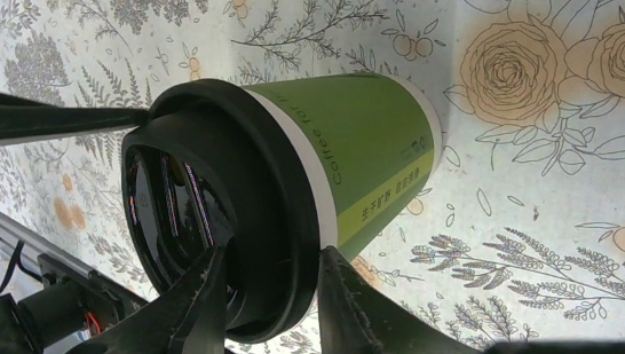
Can you tell me which is farther away, point (x=278, y=183) or point (x=66, y=64)?
Answer:
point (x=66, y=64)
Can you tell me which is farther away, point (x=514, y=265) or point (x=351, y=87)?
Answer:
point (x=514, y=265)
Can you tell me which is farther away, point (x=351, y=298) or point (x=237, y=270)?
Answer:
point (x=237, y=270)
is the camera less than 20 cm away from point (x=212, y=230)
Answer:
Yes
Work out how far point (x=514, y=265) is from point (x=278, y=183). I need it in centimetres. Just the number.
Answer:
13.9
